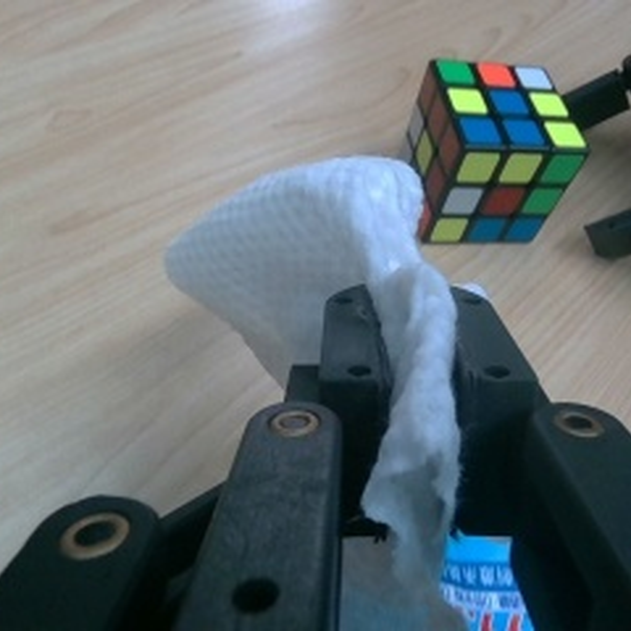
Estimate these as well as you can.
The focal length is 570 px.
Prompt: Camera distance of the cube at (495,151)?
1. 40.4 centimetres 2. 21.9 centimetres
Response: 2

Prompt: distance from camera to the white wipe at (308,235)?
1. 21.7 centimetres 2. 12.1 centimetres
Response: 2

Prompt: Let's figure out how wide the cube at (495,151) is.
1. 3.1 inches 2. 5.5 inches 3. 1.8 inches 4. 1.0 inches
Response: 1

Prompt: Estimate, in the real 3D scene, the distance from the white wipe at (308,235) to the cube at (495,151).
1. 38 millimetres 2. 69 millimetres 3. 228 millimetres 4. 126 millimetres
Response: 4

